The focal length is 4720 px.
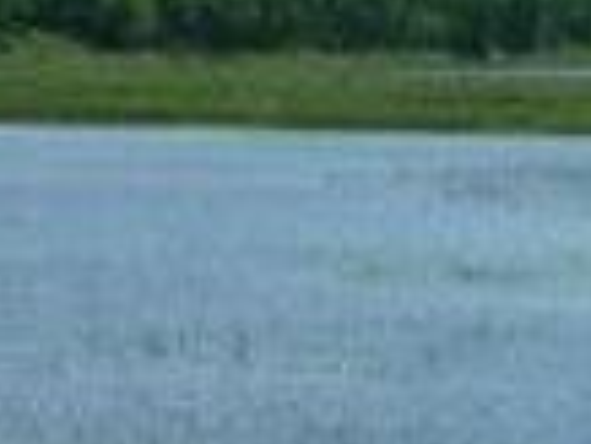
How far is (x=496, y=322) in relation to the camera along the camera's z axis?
223ft

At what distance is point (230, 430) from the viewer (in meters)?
52.8

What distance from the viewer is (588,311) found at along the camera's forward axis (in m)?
70.0

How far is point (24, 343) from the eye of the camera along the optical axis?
64061 mm

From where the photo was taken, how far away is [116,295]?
73.1 meters
